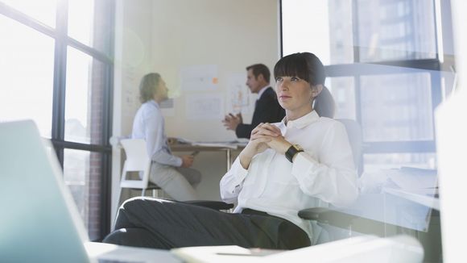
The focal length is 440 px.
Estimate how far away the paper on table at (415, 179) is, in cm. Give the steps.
Edges: (388, 177), (437, 177)
Physical size ≈ 18.2 cm
Size in the image = 437 - 388 = 49 px
Depth = focal length × physical size / size in the image = 440 × 18.2 / 49 = 163.4 cm
